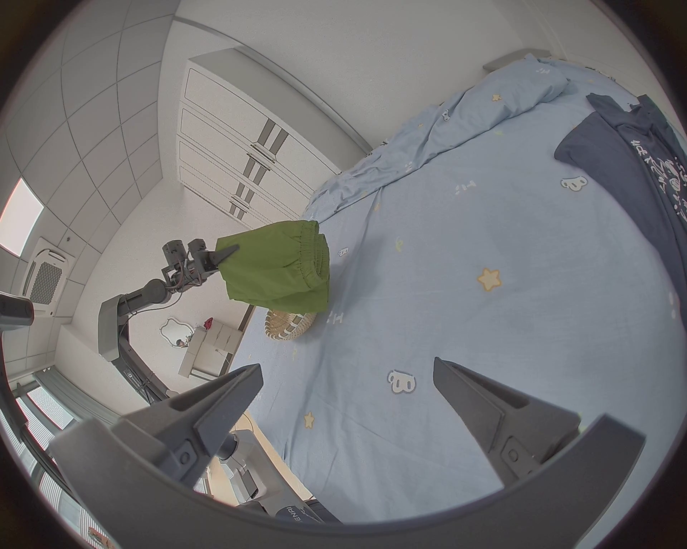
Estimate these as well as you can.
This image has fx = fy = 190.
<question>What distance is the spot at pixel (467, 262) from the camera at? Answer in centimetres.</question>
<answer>Roughly 26.8 centimetres from the viewpoint.</answer>
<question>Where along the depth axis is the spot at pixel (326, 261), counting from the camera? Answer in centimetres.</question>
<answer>Depth: 44.2 centimetres.</answer>
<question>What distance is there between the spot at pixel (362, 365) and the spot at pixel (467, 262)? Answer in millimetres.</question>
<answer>They're about 256 millimetres apart.</answer>
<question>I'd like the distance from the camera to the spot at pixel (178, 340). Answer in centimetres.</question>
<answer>Its depth is about 242.6 centimetres.</answer>
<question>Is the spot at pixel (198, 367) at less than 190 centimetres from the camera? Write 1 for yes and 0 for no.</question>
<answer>0</answer>
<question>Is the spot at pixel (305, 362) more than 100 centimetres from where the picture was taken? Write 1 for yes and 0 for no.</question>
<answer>0</answer>
